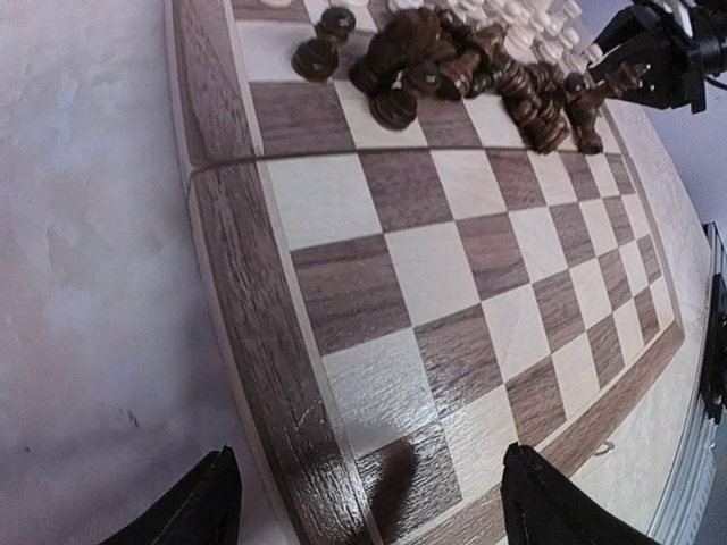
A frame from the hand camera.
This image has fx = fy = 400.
range to the surface at 457,47 (cm) = 17.9
range to the surface at 641,426 (cm) = 21.7
range to the surface at 651,35 (cm) = 20.8
range to the surface at 122,307 (cm) = 10.5
range to the surface at 608,483 (cm) = 18.9
range to the surface at 514,82 (cm) = 19.2
